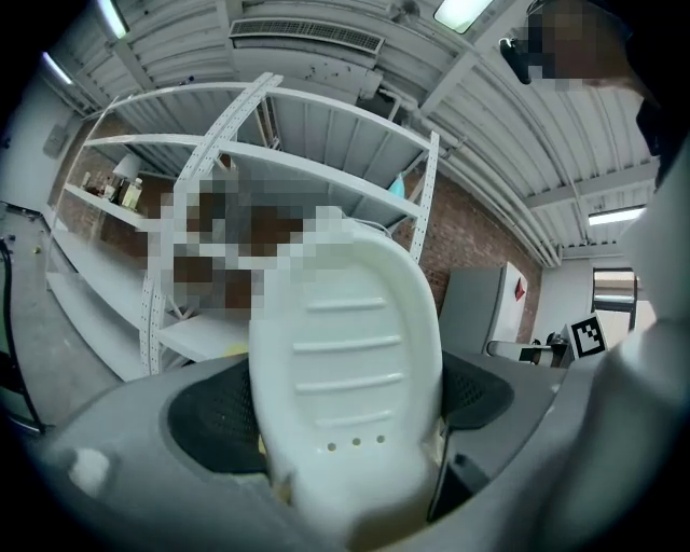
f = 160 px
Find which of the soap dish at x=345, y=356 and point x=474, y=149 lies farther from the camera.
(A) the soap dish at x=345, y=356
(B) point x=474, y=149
B
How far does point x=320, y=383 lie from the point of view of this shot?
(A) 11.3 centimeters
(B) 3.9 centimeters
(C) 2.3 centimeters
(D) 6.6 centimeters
D
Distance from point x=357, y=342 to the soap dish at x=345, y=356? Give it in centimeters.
0.9 centimeters
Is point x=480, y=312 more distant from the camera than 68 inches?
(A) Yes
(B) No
B
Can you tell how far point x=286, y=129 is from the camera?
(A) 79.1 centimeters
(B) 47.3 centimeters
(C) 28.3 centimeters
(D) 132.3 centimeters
A
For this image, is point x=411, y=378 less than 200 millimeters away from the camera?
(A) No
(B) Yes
B
